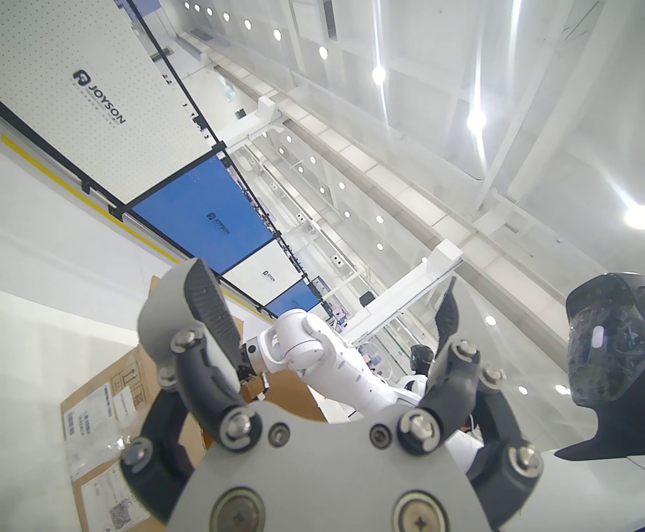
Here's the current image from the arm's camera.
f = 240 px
nearer the camera? the box seen at (116, 383) or the point at (286, 269)

box seen at (116, 383)

How far does the point at (419, 214) lie from the point of view of this shot? Measure in feet. Number only.

18.6

Between the point at (276, 374) and the point at (479, 37), what's the distance? Measure in feet. Number only.

17.3

Estimate the camera's range to the point at (80, 239). Measure in feet. Number only.

4.8

Relative to the camera, is the point at (538, 289) farther off than the point at (276, 374)? Answer yes or no.

yes

